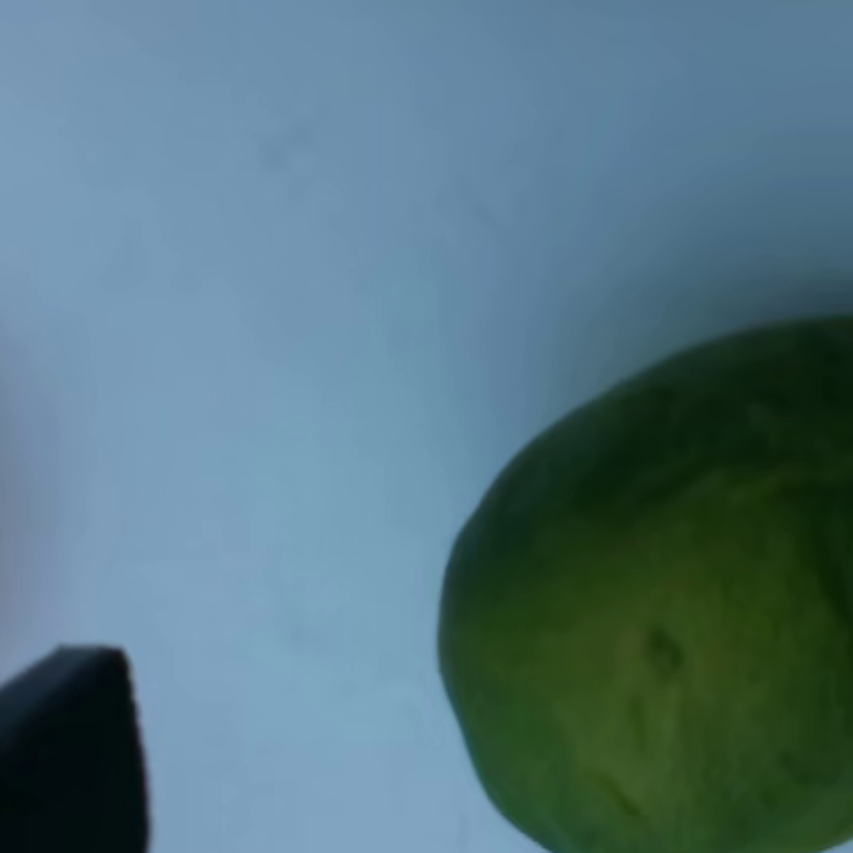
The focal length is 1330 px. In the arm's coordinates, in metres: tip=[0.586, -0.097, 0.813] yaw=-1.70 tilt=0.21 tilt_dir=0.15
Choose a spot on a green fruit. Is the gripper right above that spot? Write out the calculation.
Green fruit: pixel (743, 603)
Going straight down, the gripper lands at: (677, 621)
Gap right in the picture ≈ 0.007 m
Gap up in the picture ≈ 0.002 m
Picture right, in the arm's axes = (cos(yaw), sin(yaw)) = (cos(-1.70), sin(-1.70)) = (-0.129, -0.992)
Picture up, in the arm's axes = (-sin(yaw), cos(yaw)) = (0.992, -0.129)
Move = gap right × picture right + gap up × picture up = 0.007 × (-0.129, -0.992) + 0.002 × (0.992, -0.129) = (0.001, -0.007) m
Goal = tip + move = (0.586, -0.097) + (0.001, -0.007) = (0.587, -0.104) m
Length of the move = √(0.001² + (-0.007)²) = 0.007 m
Lined up (within 0.02 m)? 0.007 < 0.02, so yes
